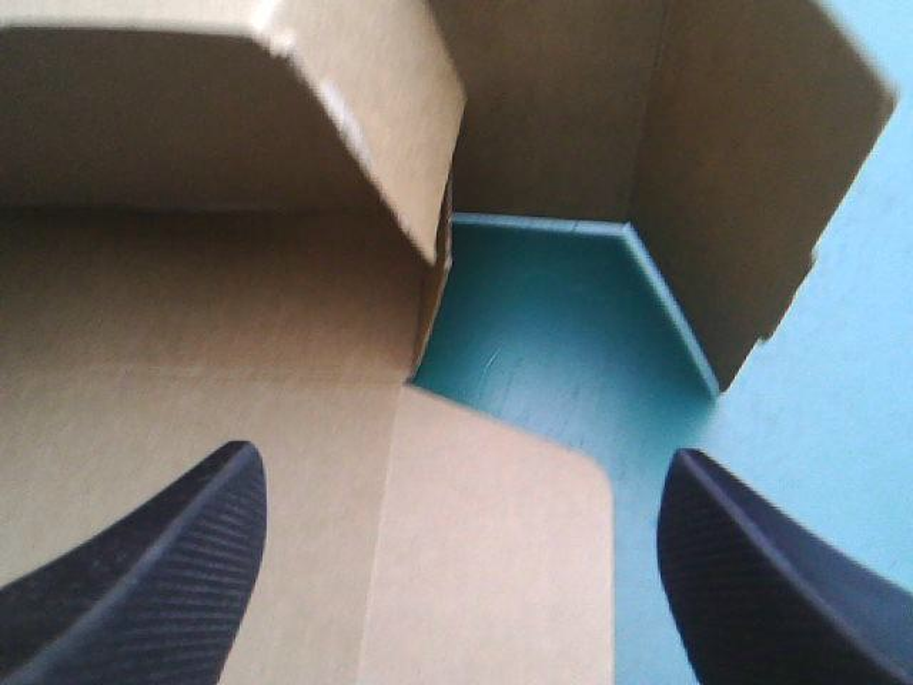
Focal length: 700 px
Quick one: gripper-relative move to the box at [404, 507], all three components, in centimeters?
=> 2.3 centimetres to the left, 10.8 centimetres down, 14.3 centimetres forward
